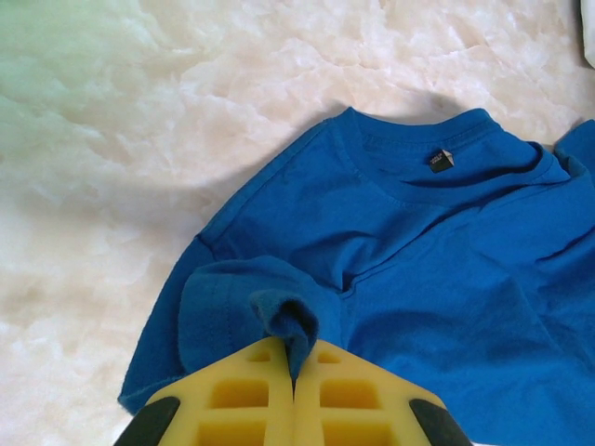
[request] Tell me how far into the scene pixel [498, 163] sits, measured from the camera. Report lengths in inches.
[reply] 11.3 in
[request] Could you estimate how far pixel [289, 205] is from the camera? Report lengths in inches.
[reply] 10.2 in
[request] Could you estimate how far pixel [277, 330] is from the camera? Report lengths in inches.
[reply] 2.9 in
[request] Tell me how far into the scene pixel [429, 67] sits, measured from the camera. Report lengths in inches.
[reply] 13.0 in
[request] Calculate the distance from pixel [550, 137] to pixel [289, 205]. Report lengths in inches.
[reply] 11.8 in
[request] I'm wondering how far pixel [475, 187] is from pixel [221, 68]. Report lengths in inches.
[reply] 8.4 in
[request] Which is the more distant of pixel [550, 137] and pixel [475, 187]?
[reply] pixel [550, 137]
